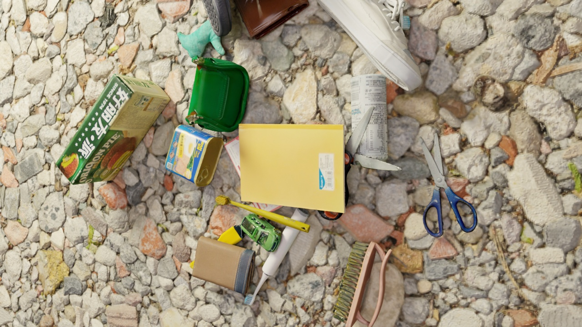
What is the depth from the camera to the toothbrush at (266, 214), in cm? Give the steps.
Edges: (216, 197), (309, 227)
True size across the line of sight ≈ 17.9 cm
Size in pixels = √((309 - 216)² + (227 - 197)²) = 98 px
Focal length ≈ 420 px
Depth = focal length · true size / size in pixels = 420 · 17.9 / 98 = 76.7 cm
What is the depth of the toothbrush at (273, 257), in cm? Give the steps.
Edges: (305, 209), (246, 304)
True size across the line of sight ≈ 20.7 cm
Size in pixels = √((305 - 246)² + (304 - 209)²) = 112 px
Depth = focal length · true size / size in pixels = 420 · 20.7 / 112 = 77.6 cm
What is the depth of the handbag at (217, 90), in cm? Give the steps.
Edges: (222, 59), (214, 131)
True size across the line of sight ≈ 13.0 cm
Size in pixels = √((222 - 214)² + (131 - 59)²) = 72 px
Depth = focal length · true size / size in pixels = 420 · 13.0 / 72 = 75.8 cm
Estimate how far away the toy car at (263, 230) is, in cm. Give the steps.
Edges: (243, 218), (278, 244)
True size across the line of sight ≈ 8.1 cm
Size in pixels = √((278 - 243)² + (244 - 218)²) = 44 px
Depth = focal length · true size / size in pixels = 420 · 8.1 / 44 = 77.3 cm
